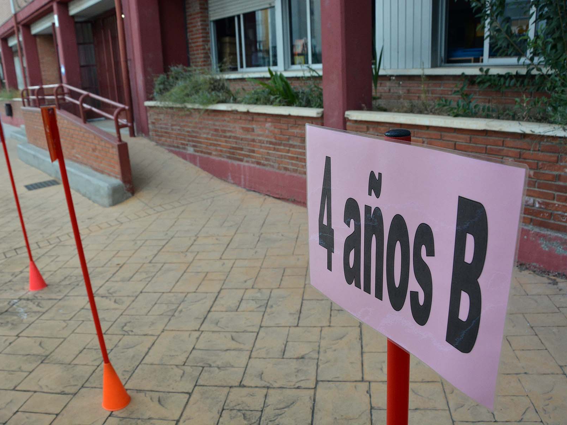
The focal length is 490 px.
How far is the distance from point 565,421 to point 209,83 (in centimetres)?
724

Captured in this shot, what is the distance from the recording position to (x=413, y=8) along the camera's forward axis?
715 centimetres

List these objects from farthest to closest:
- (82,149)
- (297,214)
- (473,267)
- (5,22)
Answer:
(5,22), (82,149), (297,214), (473,267)

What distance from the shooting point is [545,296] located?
3.84 m

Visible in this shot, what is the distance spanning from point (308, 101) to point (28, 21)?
44.7 feet

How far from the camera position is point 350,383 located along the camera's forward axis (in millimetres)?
3004

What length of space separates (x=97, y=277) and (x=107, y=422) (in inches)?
90.2

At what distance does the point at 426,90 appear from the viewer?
7.10 metres

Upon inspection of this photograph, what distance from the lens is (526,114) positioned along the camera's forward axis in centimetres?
431

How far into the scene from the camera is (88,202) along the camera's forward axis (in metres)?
7.63

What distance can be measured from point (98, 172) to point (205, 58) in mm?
4283

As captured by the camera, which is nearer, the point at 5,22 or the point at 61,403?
the point at 61,403

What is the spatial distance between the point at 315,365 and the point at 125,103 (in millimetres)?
9852

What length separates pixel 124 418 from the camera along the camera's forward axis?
292 cm

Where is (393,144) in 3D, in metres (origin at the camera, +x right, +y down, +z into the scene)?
(0.31, -0.19, 1.38)

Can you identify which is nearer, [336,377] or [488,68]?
[336,377]

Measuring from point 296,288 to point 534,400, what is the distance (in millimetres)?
2062

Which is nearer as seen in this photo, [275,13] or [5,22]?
[275,13]

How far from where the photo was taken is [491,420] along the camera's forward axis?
2.61 meters

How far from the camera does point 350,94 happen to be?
5.79 m

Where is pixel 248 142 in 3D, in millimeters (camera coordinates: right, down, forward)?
(-519, -1043, 7295)

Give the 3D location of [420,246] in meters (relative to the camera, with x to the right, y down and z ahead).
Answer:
(0.38, 0.09, 1.36)

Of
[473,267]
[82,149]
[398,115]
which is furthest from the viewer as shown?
[82,149]
